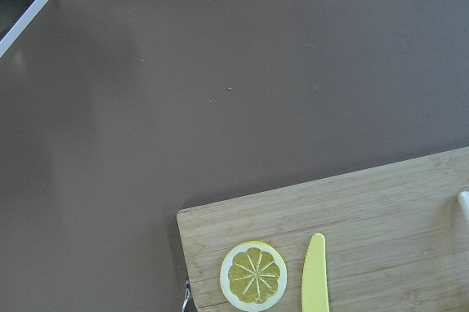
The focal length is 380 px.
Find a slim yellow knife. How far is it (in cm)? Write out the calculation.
Position in the image: (315, 302)
Endpoints: (302, 283), (326, 282)
Size in pixels = sqrt((326 - 302)^2 + (283 - 282)^2) = 24 px
Physical size ≈ 2.1 cm
Distance = focal length * physical size / size in pixels = 380 * 2.1 / 24 = 33.2 cm
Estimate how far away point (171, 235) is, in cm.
35.3
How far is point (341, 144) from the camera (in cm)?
35.9
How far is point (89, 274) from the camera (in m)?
0.350
